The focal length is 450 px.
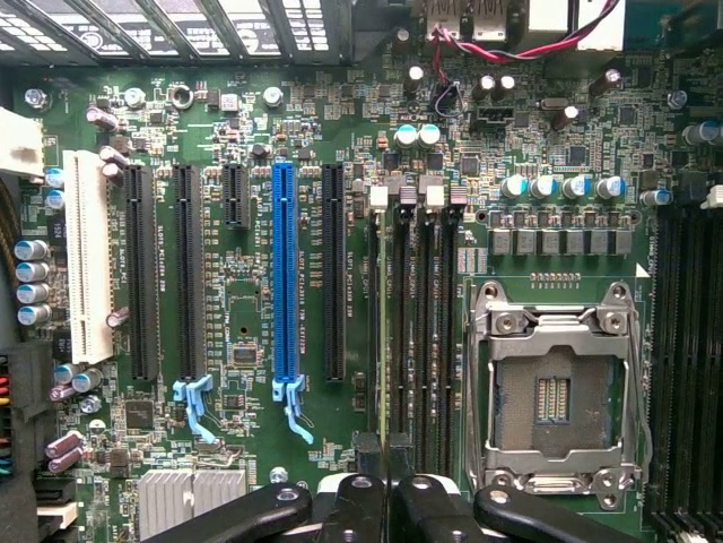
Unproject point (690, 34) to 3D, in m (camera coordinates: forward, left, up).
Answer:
(0.180, -0.135, 0.099)

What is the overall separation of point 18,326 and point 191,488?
10.5 cm

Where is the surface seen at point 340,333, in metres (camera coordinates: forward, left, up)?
(0.192, 0.009, -0.024)

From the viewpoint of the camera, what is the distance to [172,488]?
192mm

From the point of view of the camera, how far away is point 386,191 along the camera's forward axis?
174mm

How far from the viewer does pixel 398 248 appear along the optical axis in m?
0.19

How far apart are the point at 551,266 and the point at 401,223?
0.227 feet

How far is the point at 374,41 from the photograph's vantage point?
0.611ft

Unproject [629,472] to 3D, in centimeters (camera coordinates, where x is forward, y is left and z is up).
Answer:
(19.7, -12.0, -8.7)

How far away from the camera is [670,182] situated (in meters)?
0.19

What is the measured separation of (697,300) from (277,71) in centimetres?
20.7

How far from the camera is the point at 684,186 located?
181mm

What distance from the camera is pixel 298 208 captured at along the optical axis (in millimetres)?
193

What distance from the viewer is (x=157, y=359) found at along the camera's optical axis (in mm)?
195

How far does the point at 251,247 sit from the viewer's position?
0.19 meters

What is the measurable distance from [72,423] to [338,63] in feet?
0.65

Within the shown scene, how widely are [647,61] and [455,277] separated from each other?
124 mm

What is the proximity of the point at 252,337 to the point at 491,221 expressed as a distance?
0.12 metres
